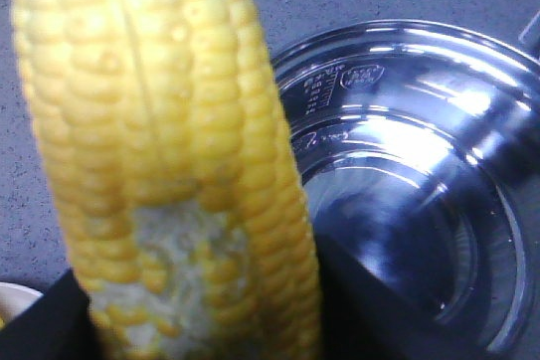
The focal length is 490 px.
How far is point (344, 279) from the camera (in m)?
0.091
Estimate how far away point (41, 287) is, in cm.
38.8
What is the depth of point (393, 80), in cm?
33.9
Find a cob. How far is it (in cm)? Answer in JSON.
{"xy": [160, 129], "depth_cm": 7.6}
